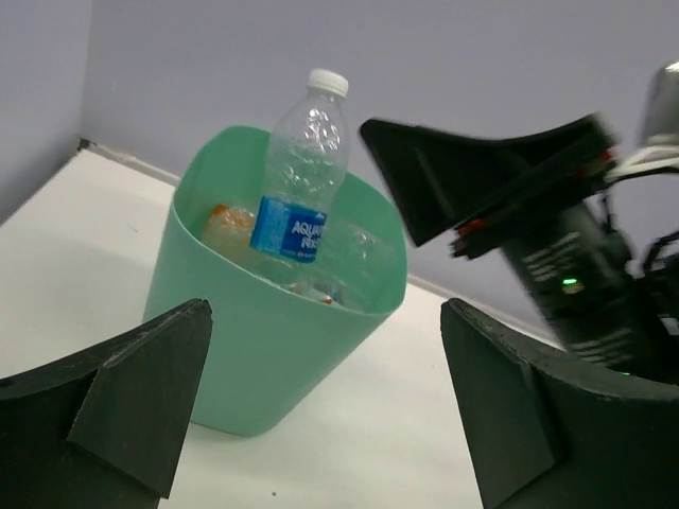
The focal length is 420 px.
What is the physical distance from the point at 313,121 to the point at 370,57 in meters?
0.340

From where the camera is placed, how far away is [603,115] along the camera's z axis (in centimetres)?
65.5

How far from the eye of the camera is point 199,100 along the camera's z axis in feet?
2.147

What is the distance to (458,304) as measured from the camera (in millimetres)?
135

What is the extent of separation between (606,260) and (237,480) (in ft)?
1.310

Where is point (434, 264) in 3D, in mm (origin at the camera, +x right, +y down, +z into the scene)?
(193, 8, 872)

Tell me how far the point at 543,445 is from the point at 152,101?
0.732m

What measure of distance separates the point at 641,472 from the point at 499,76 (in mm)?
671

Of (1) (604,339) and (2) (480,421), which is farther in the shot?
(1) (604,339)

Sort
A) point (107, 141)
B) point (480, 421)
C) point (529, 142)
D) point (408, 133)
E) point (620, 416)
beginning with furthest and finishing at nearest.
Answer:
point (107, 141) > point (408, 133) > point (529, 142) > point (480, 421) > point (620, 416)

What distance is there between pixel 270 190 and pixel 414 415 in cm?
42.2

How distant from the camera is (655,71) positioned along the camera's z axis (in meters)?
0.614

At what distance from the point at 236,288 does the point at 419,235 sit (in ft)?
0.447

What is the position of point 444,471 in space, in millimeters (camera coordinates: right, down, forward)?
(139, 288, 563)

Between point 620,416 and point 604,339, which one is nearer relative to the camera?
point 620,416

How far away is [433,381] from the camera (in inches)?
26.71

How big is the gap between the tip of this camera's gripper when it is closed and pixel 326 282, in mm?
274

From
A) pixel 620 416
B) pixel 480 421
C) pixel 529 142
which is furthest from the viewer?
pixel 529 142

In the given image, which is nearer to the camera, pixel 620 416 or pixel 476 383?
pixel 620 416

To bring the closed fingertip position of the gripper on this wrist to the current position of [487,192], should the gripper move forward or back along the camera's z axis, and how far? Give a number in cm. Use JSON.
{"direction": "forward", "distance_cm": 5.5}

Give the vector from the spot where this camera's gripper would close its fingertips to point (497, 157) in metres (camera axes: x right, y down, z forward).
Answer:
(0.080, -0.066, 0.050)

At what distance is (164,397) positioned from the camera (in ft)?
0.365

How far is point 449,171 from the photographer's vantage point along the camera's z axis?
21.4 centimetres

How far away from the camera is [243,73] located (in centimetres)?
62.6

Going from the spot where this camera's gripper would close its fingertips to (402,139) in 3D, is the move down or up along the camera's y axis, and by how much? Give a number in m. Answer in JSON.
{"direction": "up", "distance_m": 0.082}

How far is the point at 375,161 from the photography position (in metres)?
0.234

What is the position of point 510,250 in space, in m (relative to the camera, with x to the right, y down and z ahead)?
(0.097, -0.006, 0.238)
